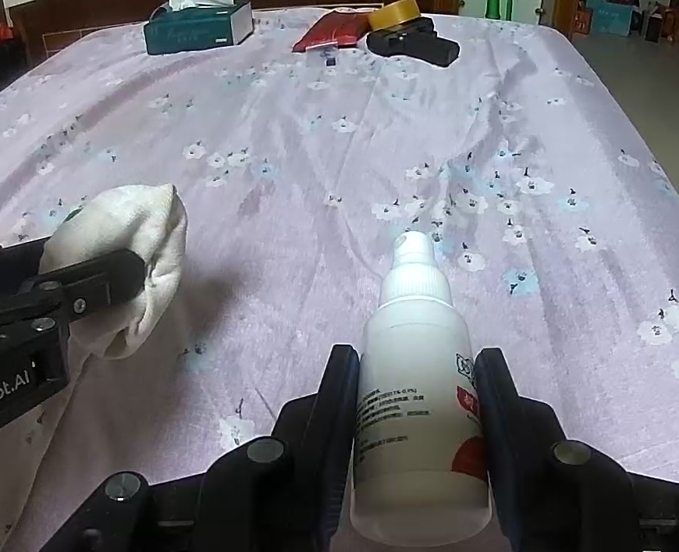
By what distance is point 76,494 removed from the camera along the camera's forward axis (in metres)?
0.178

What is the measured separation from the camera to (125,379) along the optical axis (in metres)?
0.225

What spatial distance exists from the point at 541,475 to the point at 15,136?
60.4 cm

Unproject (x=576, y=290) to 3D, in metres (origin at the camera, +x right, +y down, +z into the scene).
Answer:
(0.131, 0.010, 0.243)

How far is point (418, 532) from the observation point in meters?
0.090

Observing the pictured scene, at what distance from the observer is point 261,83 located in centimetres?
48.8

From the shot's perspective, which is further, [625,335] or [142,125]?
[142,125]

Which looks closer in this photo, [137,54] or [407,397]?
[407,397]

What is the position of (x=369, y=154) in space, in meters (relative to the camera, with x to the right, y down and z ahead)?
(0.022, -0.095, 0.364)

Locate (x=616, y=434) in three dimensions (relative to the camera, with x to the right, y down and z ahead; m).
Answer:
(0.118, 0.073, 0.177)

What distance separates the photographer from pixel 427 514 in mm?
85

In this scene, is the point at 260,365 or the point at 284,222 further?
the point at 284,222

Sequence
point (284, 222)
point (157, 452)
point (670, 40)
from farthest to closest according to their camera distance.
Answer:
point (670, 40)
point (284, 222)
point (157, 452)

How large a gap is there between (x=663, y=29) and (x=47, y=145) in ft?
14.752

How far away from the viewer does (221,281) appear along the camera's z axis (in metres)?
0.272

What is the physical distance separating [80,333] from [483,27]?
0.685 meters

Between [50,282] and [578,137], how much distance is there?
1.316 ft

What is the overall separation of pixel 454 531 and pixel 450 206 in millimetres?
241

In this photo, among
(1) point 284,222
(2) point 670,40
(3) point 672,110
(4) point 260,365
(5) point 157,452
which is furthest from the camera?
(2) point 670,40

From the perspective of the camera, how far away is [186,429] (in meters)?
0.204

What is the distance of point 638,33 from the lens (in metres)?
3.142

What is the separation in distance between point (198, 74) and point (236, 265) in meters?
0.355

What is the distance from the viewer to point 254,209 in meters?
0.321
